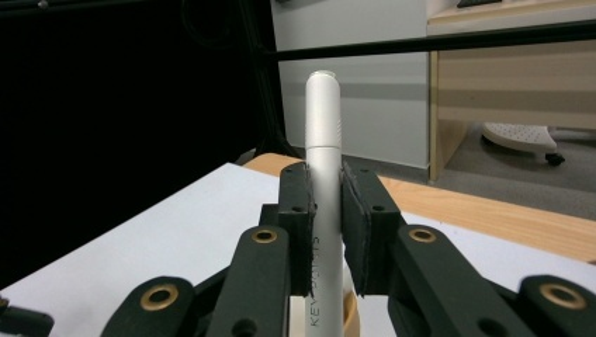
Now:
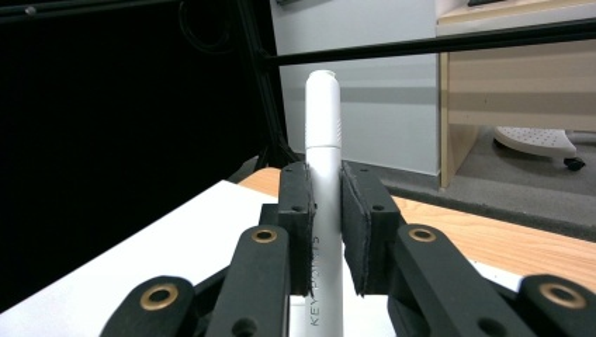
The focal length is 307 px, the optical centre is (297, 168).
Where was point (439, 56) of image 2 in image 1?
[429, 55]
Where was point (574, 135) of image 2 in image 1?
[556, 132]
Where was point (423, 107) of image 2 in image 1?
[414, 103]
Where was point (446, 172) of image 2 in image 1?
[435, 165]
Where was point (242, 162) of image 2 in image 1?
[240, 153]
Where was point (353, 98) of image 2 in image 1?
[348, 94]
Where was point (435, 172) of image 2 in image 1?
[424, 165]
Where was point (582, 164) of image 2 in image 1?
[562, 160]
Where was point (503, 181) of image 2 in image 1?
[489, 175]
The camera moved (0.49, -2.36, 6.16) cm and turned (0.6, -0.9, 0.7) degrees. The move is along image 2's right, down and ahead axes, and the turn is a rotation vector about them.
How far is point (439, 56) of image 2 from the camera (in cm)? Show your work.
In image 1: (429, 55)
Lens distortion: small
Corrected for the turn = (429, 55) rotated by (-0.6, 0.9, -0.7) degrees = (433, 56)
Shift in x = 433 - 439 = -6 px, too small to triangulate
Depth: about 115.7 cm
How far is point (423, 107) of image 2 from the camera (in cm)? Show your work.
In image 1: (414, 103)
Lens distortion: small
Corrected for the turn = (414, 103) rotated by (-0.6, 0.9, -0.7) degrees = (419, 105)
Shift in x = 419 - 423 = -4 px, too small to triangulate
Depth: about 127.6 cm
